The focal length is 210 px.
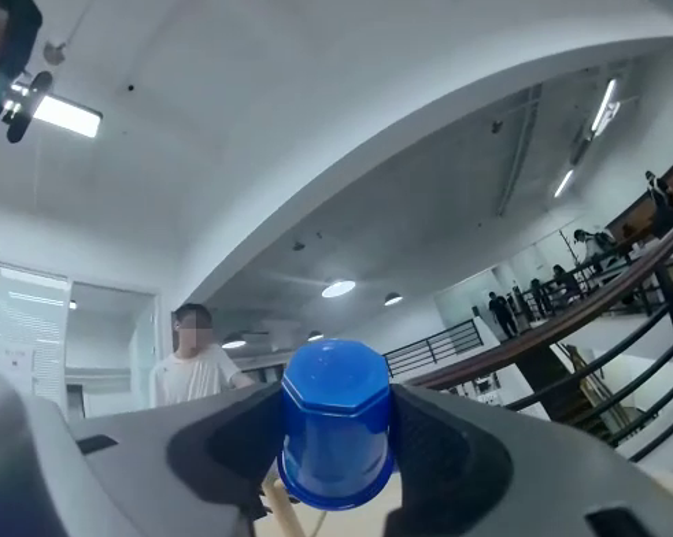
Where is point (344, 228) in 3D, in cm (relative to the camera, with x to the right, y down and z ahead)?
(15.2, -76.3, 387.2)

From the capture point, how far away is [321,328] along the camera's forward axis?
677.8cm

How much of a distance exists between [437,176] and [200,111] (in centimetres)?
357.3

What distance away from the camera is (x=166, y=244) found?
2.139 meters

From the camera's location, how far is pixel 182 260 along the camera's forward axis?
2.076m

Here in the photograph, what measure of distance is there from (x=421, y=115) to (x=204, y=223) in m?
2.095

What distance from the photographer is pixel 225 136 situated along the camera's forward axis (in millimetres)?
1877

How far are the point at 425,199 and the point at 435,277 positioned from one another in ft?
9.414

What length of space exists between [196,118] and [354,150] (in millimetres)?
1796

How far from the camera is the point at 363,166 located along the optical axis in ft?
3.867

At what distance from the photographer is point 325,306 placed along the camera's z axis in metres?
6.635

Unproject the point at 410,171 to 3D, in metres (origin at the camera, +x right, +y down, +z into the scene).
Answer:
(1.178, -1.568, 3.086)

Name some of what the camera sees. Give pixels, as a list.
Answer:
- blue cup (335,423)

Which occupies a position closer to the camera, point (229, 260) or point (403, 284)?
point (229, 260)

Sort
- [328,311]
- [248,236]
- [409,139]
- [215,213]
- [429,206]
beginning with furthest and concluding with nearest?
1. [328,311]
2. [429,206]
3. [215,213]
4. [248,236]
5. [409,139]

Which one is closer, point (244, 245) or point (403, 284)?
point (244, 245)

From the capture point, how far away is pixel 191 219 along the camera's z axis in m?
2.239

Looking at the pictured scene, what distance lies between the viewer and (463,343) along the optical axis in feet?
16.914
